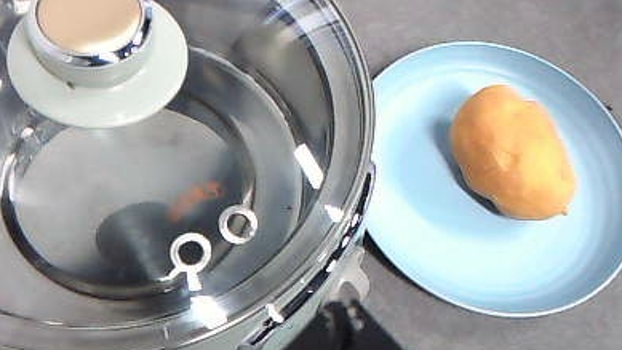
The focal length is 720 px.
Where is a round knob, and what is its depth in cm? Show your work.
Position in the image: (91, 16)
Endpoints: (27, 21), (147, 34)
Apparent size = sqrt((147 - 27)**2 + (34 - 21)**2) = 121 px
Physical size ~ 4.4 cm
Depth = focal length * physical size / apparent size = 720 * 4.4 / 121 = 26.2 cm
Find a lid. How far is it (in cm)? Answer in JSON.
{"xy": [98, 125], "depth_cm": 29.6}
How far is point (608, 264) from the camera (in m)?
0.467
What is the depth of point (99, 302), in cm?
37.4
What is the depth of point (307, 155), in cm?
40.1
